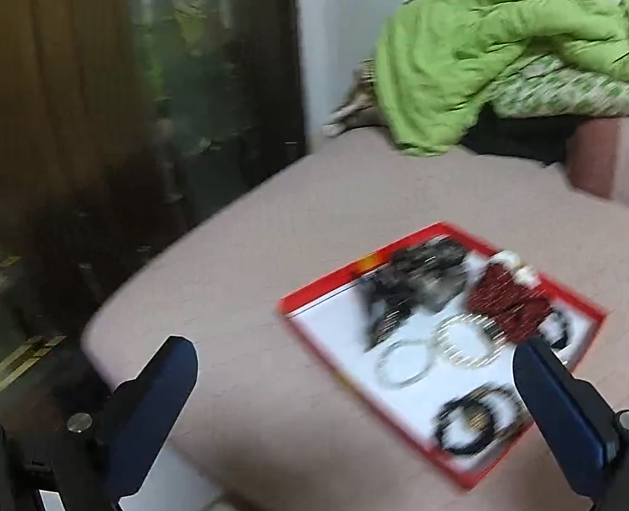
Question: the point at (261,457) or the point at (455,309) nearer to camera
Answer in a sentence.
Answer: Checking the point at (261,457) against the point at (455,309), the one with less depth is the point at (261,457).

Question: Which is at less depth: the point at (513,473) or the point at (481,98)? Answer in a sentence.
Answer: Comparing how far the point at (513,473) and the point at (481,98) are from the camera, the nearer is the point at (513,473).

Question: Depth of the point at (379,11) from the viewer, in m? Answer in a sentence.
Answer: As far as I can tell, the point at (379,11) is 0.978 metres from the camera.

